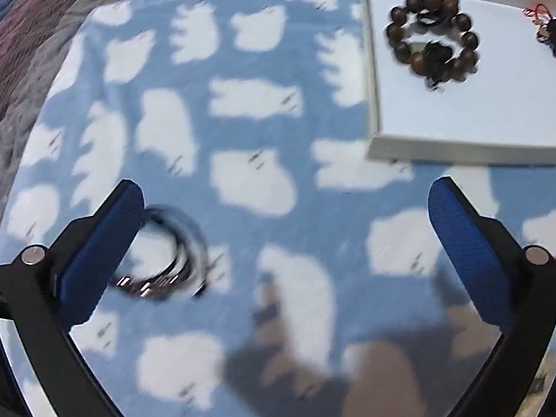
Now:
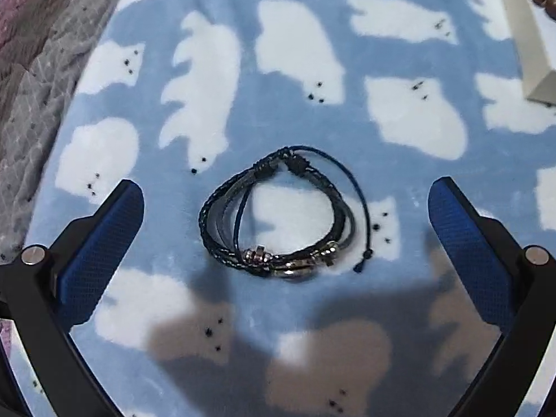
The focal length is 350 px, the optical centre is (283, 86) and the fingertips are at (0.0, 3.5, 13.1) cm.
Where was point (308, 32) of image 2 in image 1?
[176, 116]
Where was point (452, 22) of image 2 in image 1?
[301, 95]
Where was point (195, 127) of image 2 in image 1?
[94, 191]
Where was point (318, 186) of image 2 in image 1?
[172, 234]
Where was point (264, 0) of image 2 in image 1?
[148, 90]
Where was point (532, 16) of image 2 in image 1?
[377, 81]
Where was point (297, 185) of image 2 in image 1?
[158, 233]
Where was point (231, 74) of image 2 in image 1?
[119, 152]
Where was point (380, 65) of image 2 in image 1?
[227, 140]
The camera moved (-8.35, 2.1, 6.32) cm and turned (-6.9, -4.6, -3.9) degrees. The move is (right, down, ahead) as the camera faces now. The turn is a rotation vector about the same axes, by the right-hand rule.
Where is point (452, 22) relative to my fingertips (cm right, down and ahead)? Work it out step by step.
In image 1: (301, 95)
Lens distortion: too large to triangulate
Depth ≈ 23.1 cm
Right of the camera ≈ 12.3 cm
Down from the camera ≈ -4.6 cm
Offset = (right, down, depth) - fingertips = (12.3, -4.6, 23.1) - (0.0, 3.5, 13.1) = (12.3, -8.1, 10.0) cm
Between the fingers? no
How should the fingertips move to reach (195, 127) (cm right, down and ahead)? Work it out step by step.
In image 1: (94, 191)
Lens distortion: too large to triangulate
Depth ≈ 19.3 cm
Right of the camera ≈ -5.0 cm
Down from the camera ≈ 2.3 cm
Offset = (right, down, depth) - fingertips = (-5.0, 2.3, 19.3) - (0.0, 3.5, 13.1) = (-5.0, -1.2, 6.2) cm
Between the fingers? no
